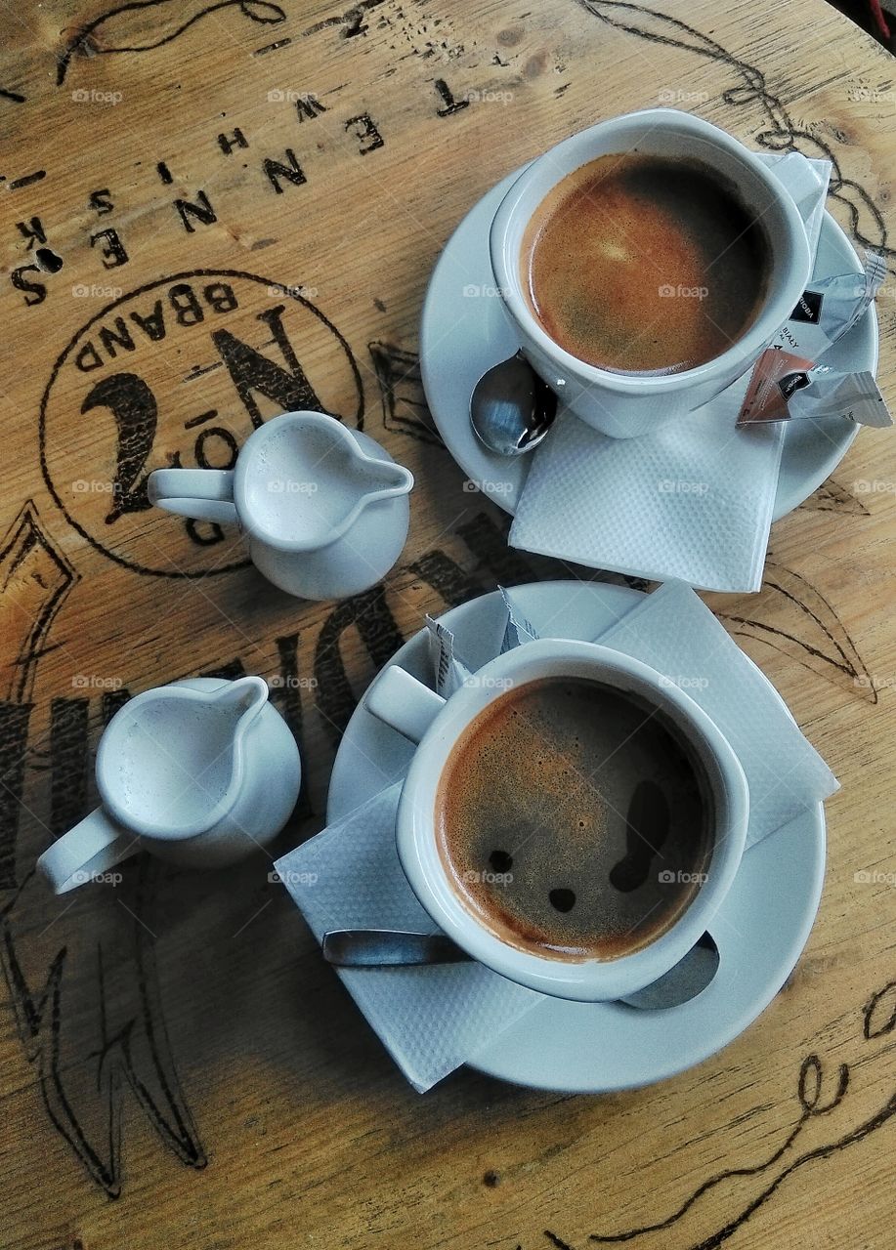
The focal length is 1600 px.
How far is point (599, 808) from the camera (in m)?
0.47
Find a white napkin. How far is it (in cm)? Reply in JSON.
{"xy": [388, 901], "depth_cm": 48.9}
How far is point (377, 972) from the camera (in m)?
0.48
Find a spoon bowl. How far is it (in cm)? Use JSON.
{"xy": [512, 407], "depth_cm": 50.6}
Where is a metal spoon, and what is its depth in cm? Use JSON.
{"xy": [449, 951], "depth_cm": 48.1}
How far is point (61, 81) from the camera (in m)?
0.55
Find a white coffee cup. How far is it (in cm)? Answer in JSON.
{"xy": [432, 763], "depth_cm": 45.2}
